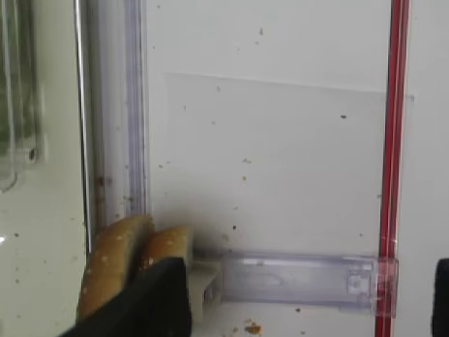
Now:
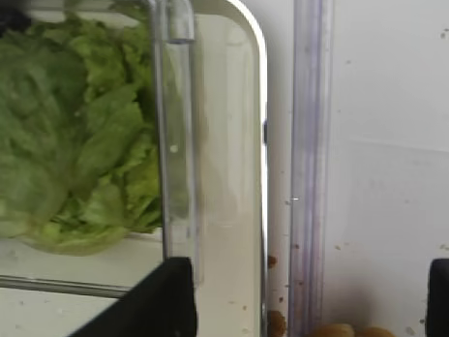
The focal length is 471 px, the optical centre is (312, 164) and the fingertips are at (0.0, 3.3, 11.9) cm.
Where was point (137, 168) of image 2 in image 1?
out of view
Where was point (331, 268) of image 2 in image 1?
[156, 185]
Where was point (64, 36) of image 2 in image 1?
out of view
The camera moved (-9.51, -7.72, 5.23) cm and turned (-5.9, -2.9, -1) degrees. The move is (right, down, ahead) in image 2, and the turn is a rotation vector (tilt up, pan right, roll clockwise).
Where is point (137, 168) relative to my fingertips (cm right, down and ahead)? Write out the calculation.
In image 1: out of view, so can't triangulate
Depth by eye: about 23.2 cm
Right of the camera = (x - centre x) * depth / focal length = (137 - 312) * 23.2 / 471 = -8.6 cm
Down from the camera = (y - centre y) * depth / focal length = (168 - 164) * 23.2 / 471 = 0.2 cm
Offset = (right, down, depth) - fingertips = (-8.6, 0.2, 23.2) - (0.0, 3.3, 11.9) = (-8.6, -3.1, 11.3) cm
Between the fingers? no
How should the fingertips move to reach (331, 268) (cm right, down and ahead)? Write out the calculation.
In image 1: (156, 185)
Lens distortion: small
Without the rotation = (156, 185) rotated by (5.9, 2.9, 1) degrees = (182, 134)
Disparity in x = 182 - 331 = -149 px
Pixels from centre = 182 - 312 = -130 px
Depth = (focal length * move right - pixels from centre * move ahead) / disparity = (471 * (-9.51) - (-130) * 5.23) / (-149) = (-4479.21 - (-679.9)) / (-149) = -3799.31 / (-149) = 25.5 cm
Right of the camera = (x - centre x) * depth / focal length = (331 - 312) * 25.5 / 471 = 1.0 cm
Down from the camera = (y - centre y) * depth / focal length = (268 - 164) * 25.5 / 471 = 5.6 cm
Offset = (right, down, depth) - fingertips = (1.0, 5.6, 25.5) - (0.0, 3.3, 11.9) = (1.0, 2.3, 13.6) cm
Between the fingers? no
